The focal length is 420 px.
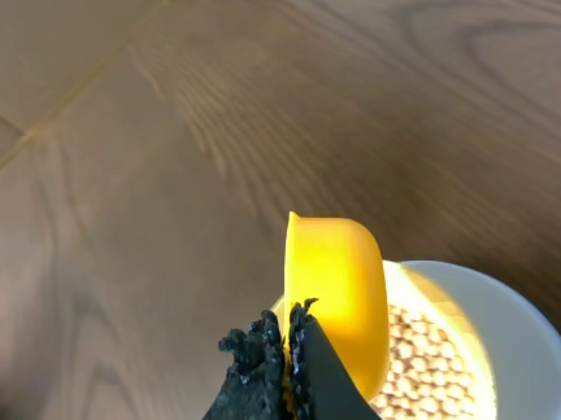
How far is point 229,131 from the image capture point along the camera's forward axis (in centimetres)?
48.5

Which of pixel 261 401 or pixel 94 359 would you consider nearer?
pixel 261 401

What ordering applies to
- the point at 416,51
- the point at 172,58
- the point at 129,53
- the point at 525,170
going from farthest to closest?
the point at 129,53
the point at 172,58
the point at 416,51
the point at 525,170

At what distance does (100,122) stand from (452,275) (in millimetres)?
615

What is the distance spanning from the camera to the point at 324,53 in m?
0.466

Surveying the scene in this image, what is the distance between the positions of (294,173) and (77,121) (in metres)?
0.511

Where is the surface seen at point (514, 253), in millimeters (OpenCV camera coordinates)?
(147, 27, 267)

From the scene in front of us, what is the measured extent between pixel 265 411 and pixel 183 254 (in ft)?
1.218

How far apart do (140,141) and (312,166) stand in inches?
11.71

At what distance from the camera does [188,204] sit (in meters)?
0.458

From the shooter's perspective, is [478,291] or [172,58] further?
[172,58]

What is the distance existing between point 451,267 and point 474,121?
0.467ft

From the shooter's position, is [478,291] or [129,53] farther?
[129,53]

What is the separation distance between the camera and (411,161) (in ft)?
1.114

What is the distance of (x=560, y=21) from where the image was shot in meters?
0.331

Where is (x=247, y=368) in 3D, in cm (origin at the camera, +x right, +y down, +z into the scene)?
(-0.6, 2.9, 7.6)

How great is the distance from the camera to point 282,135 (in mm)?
434

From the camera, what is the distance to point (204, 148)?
0.493 m

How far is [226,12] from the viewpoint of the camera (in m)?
0.640

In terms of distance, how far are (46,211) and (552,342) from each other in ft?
2.100

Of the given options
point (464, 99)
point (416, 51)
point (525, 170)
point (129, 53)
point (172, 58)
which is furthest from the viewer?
point (129, 53)

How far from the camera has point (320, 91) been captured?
1.434 ft

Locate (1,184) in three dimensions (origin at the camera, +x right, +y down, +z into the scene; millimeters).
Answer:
(-520, -47, 770)
